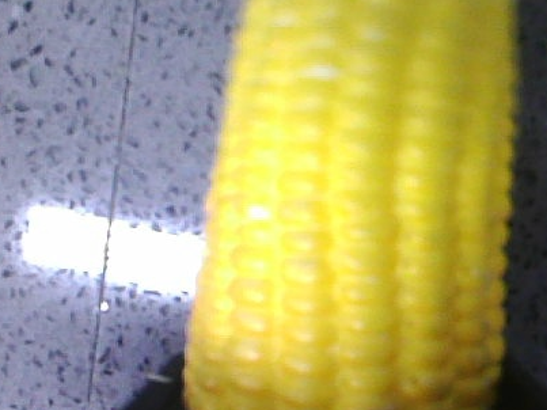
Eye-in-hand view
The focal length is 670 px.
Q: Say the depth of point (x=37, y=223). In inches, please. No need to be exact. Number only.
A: 5
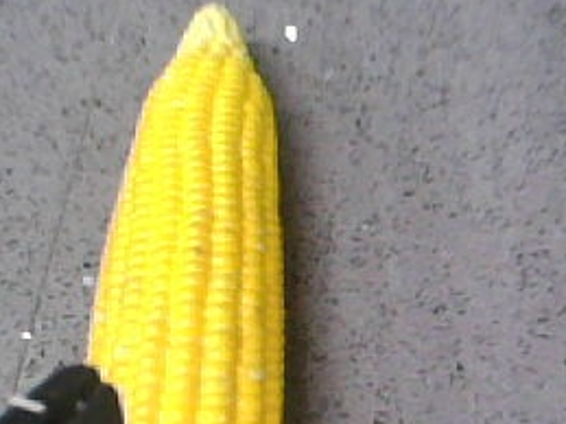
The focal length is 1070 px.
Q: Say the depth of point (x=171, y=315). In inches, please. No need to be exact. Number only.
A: 11
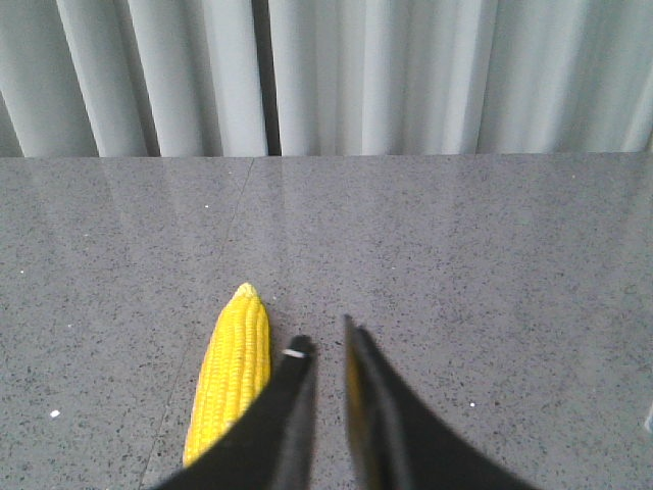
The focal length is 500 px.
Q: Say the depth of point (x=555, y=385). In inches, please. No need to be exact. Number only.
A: 15
